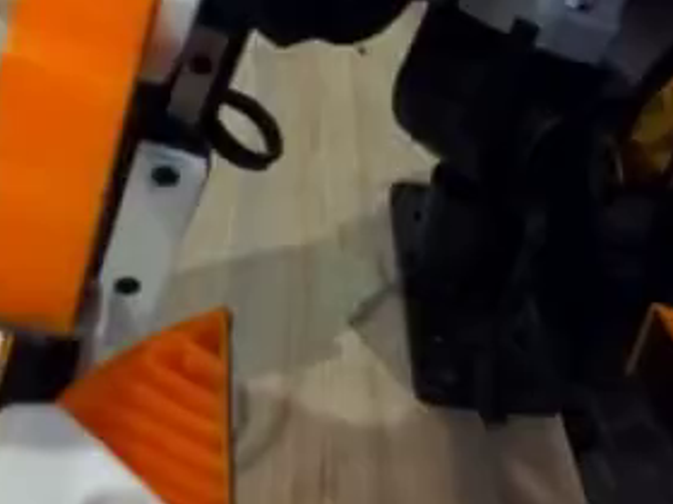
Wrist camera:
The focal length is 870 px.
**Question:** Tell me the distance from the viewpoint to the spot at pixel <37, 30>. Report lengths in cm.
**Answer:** 12.0

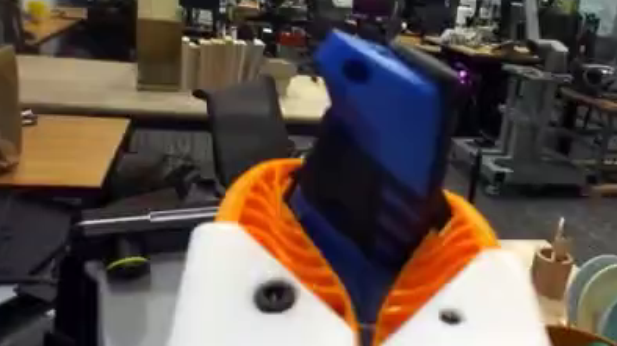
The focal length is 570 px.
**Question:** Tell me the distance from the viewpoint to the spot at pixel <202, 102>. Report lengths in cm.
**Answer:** 231.3

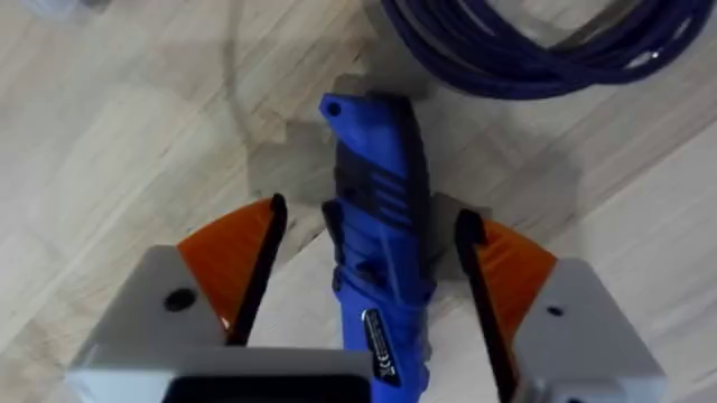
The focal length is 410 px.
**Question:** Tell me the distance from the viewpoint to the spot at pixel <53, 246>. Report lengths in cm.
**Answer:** 26.7

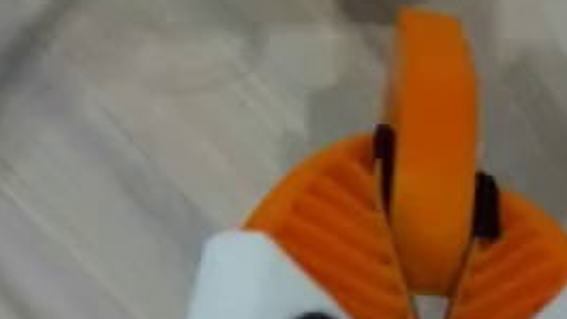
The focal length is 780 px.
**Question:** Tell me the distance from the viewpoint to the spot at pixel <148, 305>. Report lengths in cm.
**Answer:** 33.9

